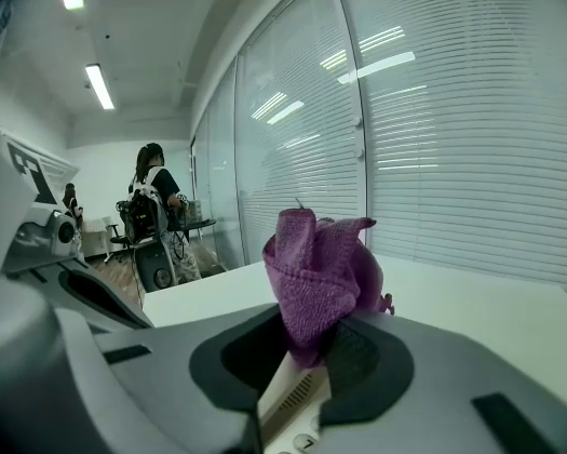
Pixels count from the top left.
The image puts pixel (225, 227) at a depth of 1788 mm.
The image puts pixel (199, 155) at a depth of 2655 mm.
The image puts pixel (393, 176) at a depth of 411 mm.
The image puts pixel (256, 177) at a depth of 1049 mm.
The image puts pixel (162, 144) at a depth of 3147 mm.
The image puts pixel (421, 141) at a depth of 320 mm.
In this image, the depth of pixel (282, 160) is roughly 808 mm.
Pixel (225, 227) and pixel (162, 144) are 3238 mm apart.
